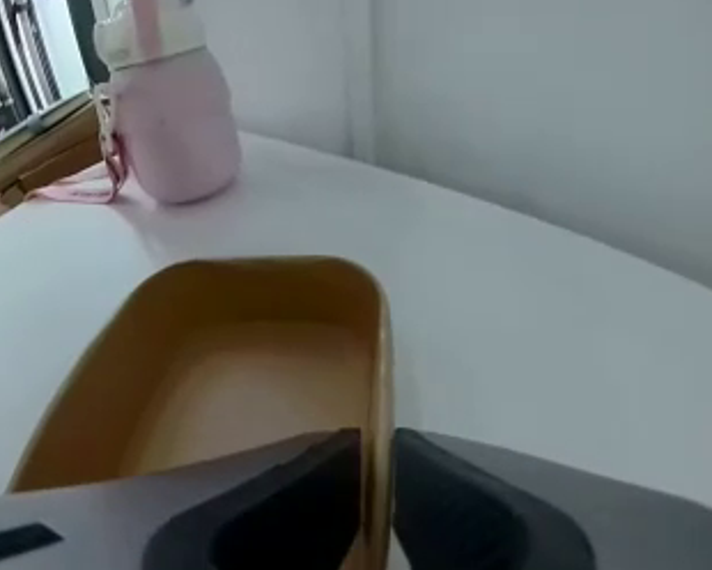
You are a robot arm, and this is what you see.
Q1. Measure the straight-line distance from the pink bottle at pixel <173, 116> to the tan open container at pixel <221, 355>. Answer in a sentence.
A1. The vector from the pink bottle at pixel <173, 116> to the tan open container at pixel <221, 355> has a length of 18.8cm.

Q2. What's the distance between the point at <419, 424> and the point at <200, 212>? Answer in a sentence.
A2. The actual distance between the point at <419, 424> and the point at <200, 212> is close to 24.1cm.

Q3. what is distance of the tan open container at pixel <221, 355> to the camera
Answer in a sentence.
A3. The distance between the lens and the tan open container at pixel <221, 355> is 16.7cm.

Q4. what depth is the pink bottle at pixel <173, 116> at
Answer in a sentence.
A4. The distance between the lens and the pink bottle at pixel <173, 116> is 23.2cm.

